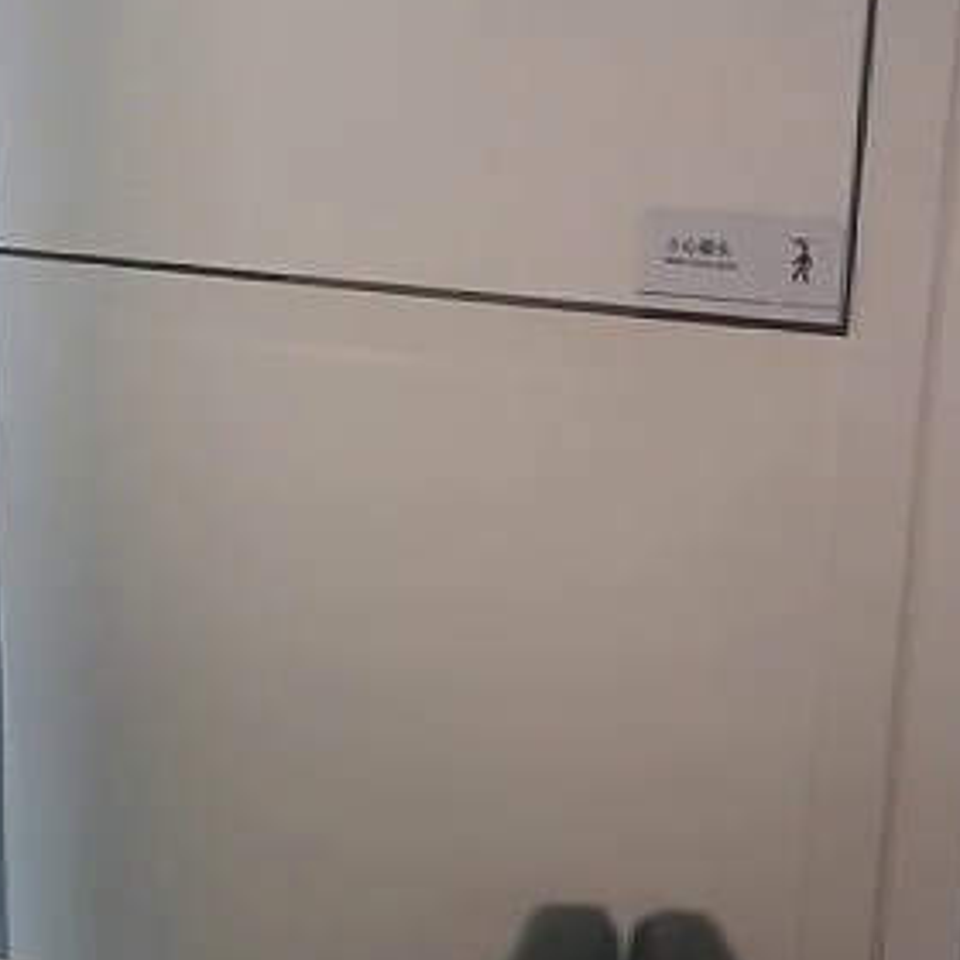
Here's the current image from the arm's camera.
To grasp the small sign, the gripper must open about seven centimetres.
